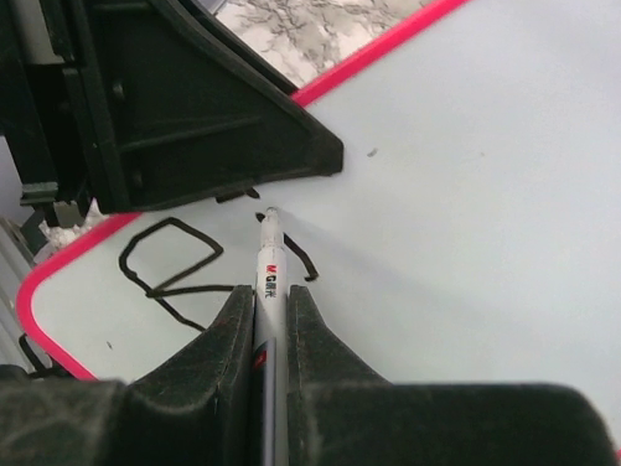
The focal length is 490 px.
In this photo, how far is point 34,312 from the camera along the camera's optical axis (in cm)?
19.2

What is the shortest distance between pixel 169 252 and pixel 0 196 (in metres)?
0.462

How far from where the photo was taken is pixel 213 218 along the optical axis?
18.4 centimetres

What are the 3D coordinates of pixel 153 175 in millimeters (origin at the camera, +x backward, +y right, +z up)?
(-150, -49, 18)

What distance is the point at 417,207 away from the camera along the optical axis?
0.635 ft

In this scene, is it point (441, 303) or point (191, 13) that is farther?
point (441, 303)

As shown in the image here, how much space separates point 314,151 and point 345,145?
0.058ft

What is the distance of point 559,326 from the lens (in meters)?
0.232

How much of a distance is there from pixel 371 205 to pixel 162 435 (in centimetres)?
15.4

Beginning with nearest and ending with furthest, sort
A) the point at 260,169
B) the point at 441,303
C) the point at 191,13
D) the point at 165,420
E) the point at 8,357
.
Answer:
the point at 165,420 < the point at 191,13 < the point at 260,169 < the point at 441,303 < the point at 8,357

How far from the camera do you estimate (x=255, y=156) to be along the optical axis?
0.525 feet

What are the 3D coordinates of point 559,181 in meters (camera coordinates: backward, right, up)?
(-0.196, 0.099, 0.021)

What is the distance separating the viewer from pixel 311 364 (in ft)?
0.285

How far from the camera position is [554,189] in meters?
0.197

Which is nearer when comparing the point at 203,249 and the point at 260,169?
the point at 260,169

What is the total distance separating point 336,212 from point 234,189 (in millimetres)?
45

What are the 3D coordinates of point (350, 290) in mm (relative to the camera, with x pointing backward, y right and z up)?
(-206, 17, -24)

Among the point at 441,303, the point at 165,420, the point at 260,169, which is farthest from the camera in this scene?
the point at 441,303

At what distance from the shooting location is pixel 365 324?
21.4cm

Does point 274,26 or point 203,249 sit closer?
point 203,249

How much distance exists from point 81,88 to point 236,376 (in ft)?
0.264

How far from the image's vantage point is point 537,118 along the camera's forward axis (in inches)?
7.22

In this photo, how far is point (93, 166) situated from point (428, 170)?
4.67 inches
